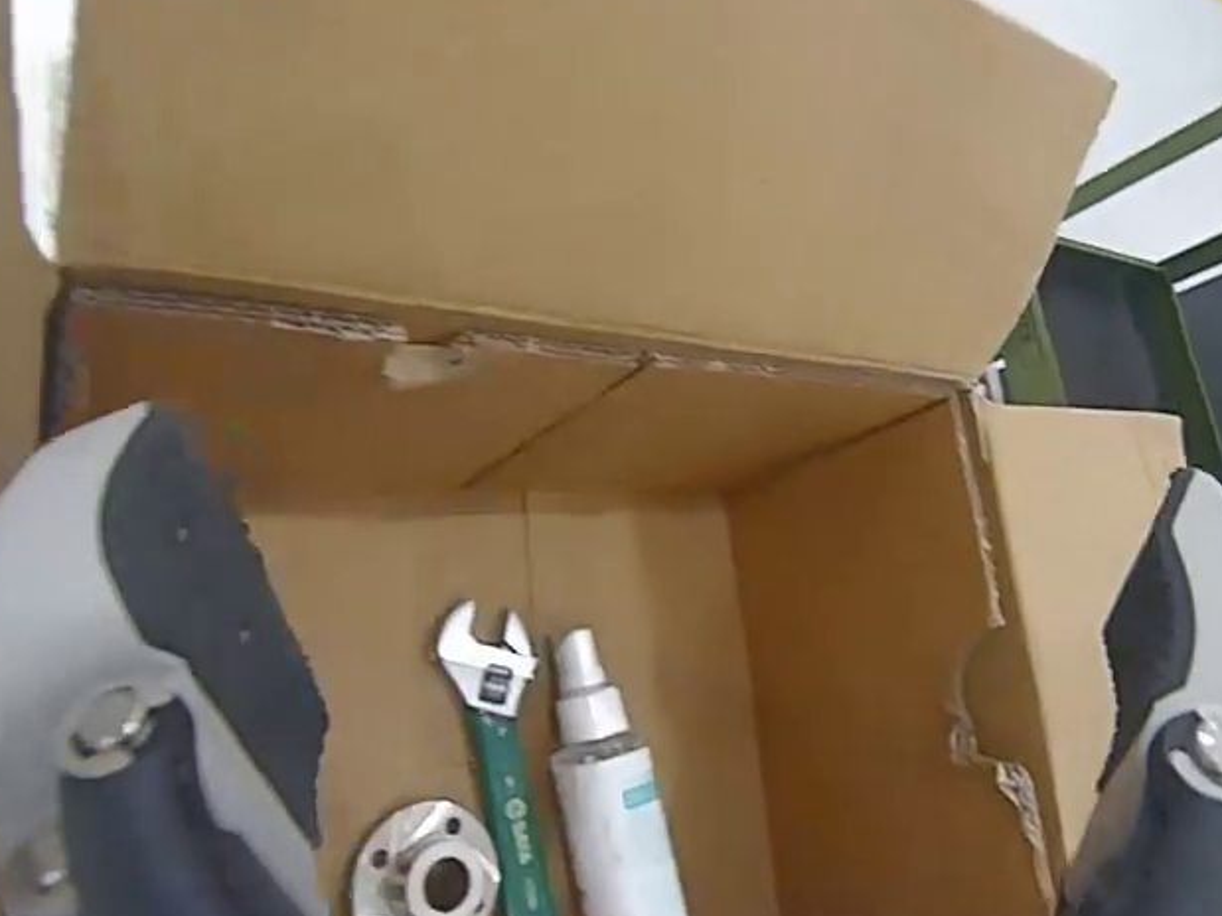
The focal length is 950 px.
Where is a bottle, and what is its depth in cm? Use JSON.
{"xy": [614, 834], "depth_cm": 34.9}
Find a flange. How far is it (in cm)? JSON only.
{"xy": [417, 887], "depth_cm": 32.8}
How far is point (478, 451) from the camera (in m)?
0.34
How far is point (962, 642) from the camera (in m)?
0.36
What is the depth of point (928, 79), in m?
0.28
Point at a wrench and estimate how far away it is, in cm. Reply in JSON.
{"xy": [502, 792], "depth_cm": 36.0}
